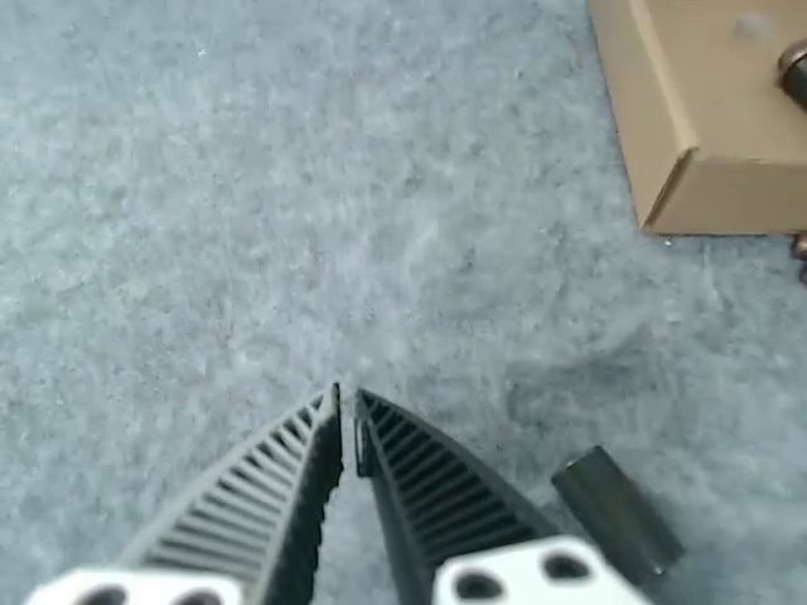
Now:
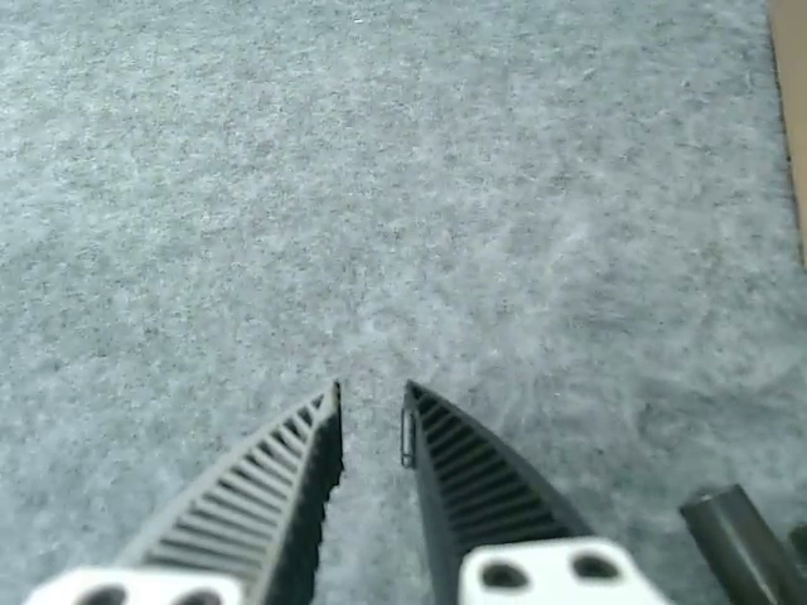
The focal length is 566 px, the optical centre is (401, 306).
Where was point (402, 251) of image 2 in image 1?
[267, 276]
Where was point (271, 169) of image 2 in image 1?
[126, 215]
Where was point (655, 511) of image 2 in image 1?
[530, 486]
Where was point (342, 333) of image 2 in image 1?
[215, 369]
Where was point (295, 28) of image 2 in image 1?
[138, 67]
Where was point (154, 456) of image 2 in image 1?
[37, 526]
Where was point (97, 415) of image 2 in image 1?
out of view
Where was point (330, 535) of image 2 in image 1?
hidden
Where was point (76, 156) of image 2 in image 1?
out of view
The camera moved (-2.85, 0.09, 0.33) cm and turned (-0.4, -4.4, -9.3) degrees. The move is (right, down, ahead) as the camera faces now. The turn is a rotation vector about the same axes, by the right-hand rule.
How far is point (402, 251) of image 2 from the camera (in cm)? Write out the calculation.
Match in image 1: (267, 276)
Lens distortion: small
With the camera's turn undone = (267, 276) rotated by (0.4, 4.4, 9.3) degrees = (319, 255)
Shift in x = 319 - 402 = -83 px
Pixels from centre = 319 - 401 = -82 px
Depth = (focal length · move right - pixels from centre · move ahead) / shift = (566 · (-2.85) - (-82) · 0.33) / (-83) = (-1613.1 - (-27.06)) / (-83) = -1586.04 / (-83) = 19.1 cm
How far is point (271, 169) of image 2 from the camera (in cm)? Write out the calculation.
Match in image 1: (126, 215)
Lens distortion: small
With the camera's turn undone = (126, 215) rotated by (0.4, 4.4, 9.3) degrees = (195, 175)
Shift in x = 195 - 271 = -76 px
Pixels from centre = 195 - 401 = -206 px
Depth = (focal length · move right - pixels from centre · move ahead) / shift = (566 · (-2.85) - (-206) · 0.33) / (-76) = (-1613.1 - (-67.98)) / (-76) = -1545.12 / (-76) = 20.3 cm
